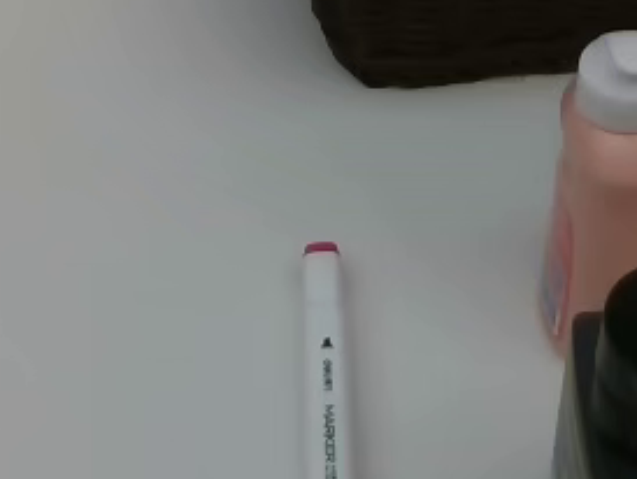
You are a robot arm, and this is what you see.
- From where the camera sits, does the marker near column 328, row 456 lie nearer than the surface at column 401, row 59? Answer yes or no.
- Yes.
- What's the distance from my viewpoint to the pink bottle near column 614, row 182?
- The depth is 38.9 cm.
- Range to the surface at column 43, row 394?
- Around 45.0 cm.
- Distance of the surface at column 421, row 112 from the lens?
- Roughly 53.1 cm.
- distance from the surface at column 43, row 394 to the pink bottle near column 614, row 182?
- It's about 19.1 cm.
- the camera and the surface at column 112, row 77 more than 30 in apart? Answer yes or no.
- No.
